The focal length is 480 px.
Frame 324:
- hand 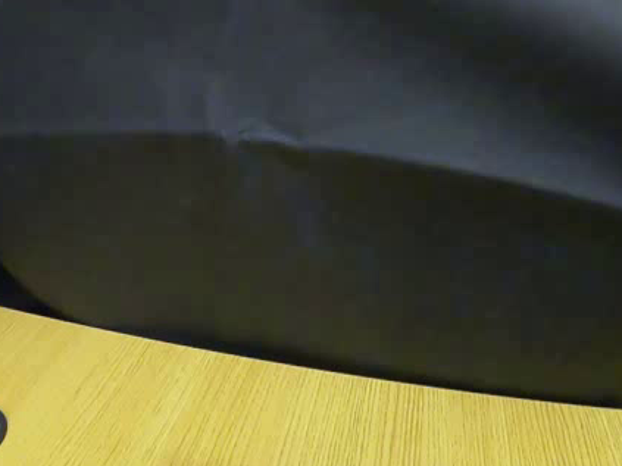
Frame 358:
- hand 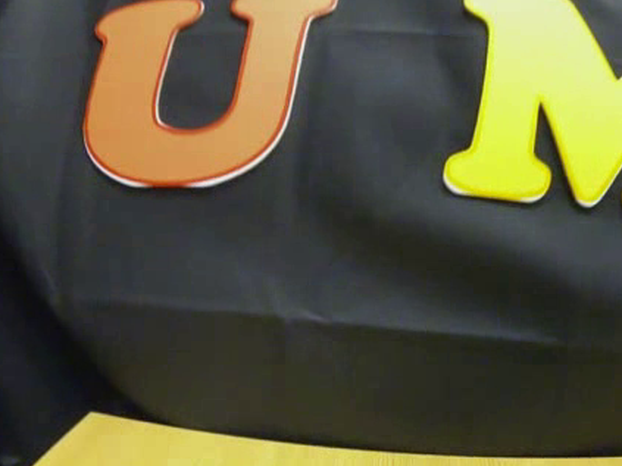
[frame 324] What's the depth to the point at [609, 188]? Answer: about 22.6 centimeters
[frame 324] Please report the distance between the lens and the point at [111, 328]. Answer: about 36.0 centimeters
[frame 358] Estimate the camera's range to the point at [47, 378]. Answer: about 56.9 centimeters
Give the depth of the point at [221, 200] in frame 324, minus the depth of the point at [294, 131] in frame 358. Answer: -21.7 centimeters
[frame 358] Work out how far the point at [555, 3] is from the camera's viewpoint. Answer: about 44.8 centimeters
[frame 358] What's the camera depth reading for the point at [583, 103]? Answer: about 43.6 centimeters
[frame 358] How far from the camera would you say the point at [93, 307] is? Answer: about 53.8 centimeters
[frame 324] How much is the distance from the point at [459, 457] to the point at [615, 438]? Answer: about 12.6 centimeters
